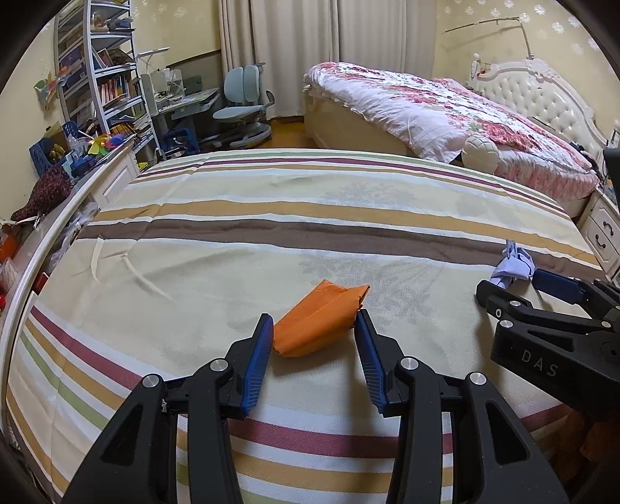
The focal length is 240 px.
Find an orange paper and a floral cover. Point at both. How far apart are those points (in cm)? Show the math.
Orange paper: pixel (324, 317), depth ≈ 11.3 cm
Floral cover: pixel (433, 116), depth ≈ 49.0 cm
Offset across the image ≈ 52.1 cm
Depth offset = 49.0 - 11.3 = 37.7 cm
Distance = √(offset across the image² + depth offset²) = √(52.1² + 37.7²) = 64.3 cm
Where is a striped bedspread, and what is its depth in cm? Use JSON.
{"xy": [212, 242], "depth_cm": 18.5}
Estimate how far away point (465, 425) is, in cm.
5.1
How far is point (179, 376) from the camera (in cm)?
11.1
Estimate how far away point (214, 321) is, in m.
0.14
